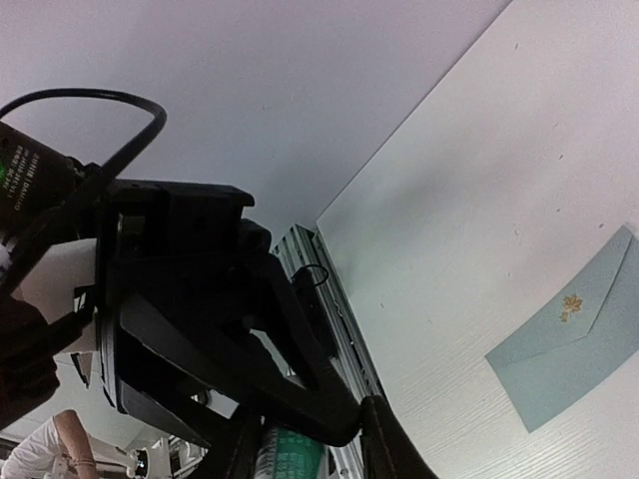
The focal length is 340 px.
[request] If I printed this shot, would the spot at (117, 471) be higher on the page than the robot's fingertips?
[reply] No.
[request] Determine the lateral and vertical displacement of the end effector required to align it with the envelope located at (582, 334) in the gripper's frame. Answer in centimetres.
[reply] It's 28.4 cm to the right and 12.1 cm down.
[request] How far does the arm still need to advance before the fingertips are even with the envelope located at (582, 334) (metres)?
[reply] 0.136 m ahead.
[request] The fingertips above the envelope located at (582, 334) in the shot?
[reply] No.
